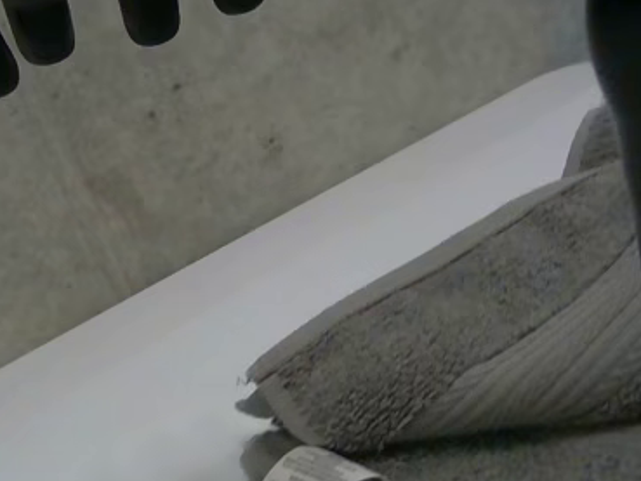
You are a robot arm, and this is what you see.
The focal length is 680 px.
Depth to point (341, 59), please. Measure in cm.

Approximately 73.6 centimetres.

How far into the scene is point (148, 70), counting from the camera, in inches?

The depth is 25.2 inches.

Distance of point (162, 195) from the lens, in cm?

Maybe 65.9 centimetres.

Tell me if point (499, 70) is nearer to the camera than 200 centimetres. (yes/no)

yes

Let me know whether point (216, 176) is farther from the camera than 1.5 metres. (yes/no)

no

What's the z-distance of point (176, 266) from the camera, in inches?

It's about 26.4 inches away.

